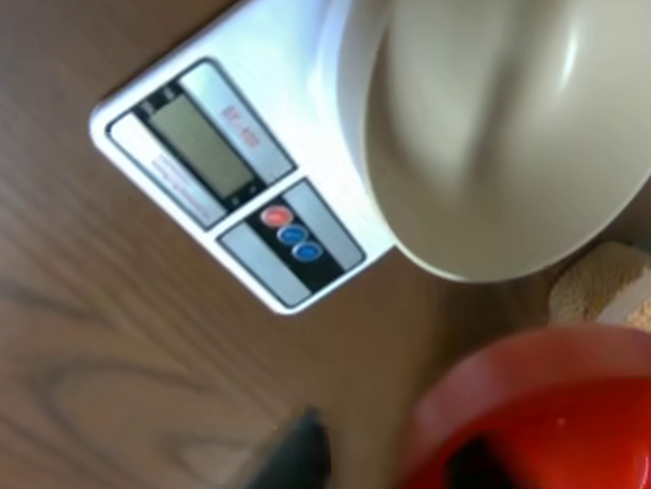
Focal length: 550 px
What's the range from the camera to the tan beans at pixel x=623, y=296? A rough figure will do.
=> Estimated at 36 centimetres.
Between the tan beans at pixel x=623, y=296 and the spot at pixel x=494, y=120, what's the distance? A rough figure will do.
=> ~18 centimetres
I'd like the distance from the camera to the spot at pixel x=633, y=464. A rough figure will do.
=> Estimated at 10 centimetres.
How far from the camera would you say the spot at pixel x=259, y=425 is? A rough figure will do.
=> I'd say 38 centimetres.
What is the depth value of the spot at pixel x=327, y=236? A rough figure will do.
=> Around 30 centimetres.
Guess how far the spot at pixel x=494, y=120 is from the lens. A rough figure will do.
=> 28 centimetres from the camera.
